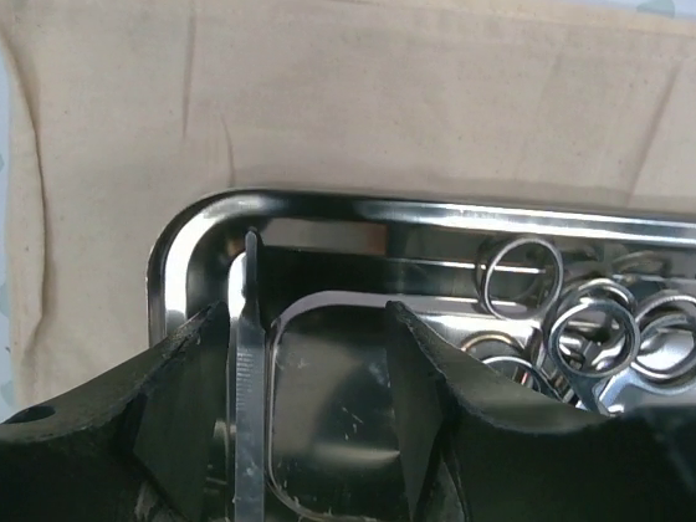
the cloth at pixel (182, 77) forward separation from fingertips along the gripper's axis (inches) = 2
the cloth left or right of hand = left
